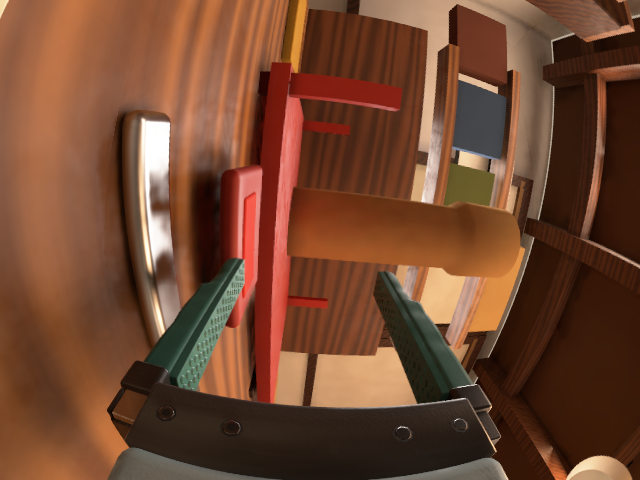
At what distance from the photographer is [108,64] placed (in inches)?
2.50

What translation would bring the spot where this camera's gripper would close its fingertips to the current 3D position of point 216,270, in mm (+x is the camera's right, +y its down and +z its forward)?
(-89, 5, 73)

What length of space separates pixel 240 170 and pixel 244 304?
10.8 centimetres

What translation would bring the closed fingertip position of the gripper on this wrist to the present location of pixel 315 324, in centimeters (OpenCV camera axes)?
(-1.5, 36.0, 103.8)

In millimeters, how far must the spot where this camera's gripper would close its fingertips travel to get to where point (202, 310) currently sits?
77

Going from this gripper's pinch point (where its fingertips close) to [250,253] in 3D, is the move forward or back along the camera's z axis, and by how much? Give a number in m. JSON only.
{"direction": "forward", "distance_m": 0.050}

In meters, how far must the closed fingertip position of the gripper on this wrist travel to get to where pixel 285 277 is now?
0.55

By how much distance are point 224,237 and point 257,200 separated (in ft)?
0.23

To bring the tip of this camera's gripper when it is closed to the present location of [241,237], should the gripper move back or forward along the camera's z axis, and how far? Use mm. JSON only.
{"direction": "forward", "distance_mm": 21}

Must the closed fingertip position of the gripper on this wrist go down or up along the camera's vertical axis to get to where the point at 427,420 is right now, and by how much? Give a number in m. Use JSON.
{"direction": "down", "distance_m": 0.019}

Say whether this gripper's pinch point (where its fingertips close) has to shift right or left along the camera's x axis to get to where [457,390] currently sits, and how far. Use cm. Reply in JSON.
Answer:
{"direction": "right", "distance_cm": 4.9}

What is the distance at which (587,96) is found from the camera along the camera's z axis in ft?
3.17

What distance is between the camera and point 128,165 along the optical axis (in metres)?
0.09

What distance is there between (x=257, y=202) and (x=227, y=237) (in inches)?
2.78

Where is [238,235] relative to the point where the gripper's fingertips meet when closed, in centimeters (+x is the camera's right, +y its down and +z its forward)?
(-4.9, -2.6, 1.3)

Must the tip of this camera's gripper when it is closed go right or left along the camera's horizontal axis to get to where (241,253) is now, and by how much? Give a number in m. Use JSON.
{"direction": "left", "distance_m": 0.051}

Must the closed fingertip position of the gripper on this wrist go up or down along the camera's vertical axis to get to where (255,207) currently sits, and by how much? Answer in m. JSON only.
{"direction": "up", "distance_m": 0.050}

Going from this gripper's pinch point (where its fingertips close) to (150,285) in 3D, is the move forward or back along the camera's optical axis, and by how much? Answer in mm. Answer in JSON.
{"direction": "back", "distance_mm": 60}

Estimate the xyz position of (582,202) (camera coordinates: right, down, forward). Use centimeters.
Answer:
(162.0, -23.1, 113.2)

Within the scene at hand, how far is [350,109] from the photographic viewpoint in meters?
0.94
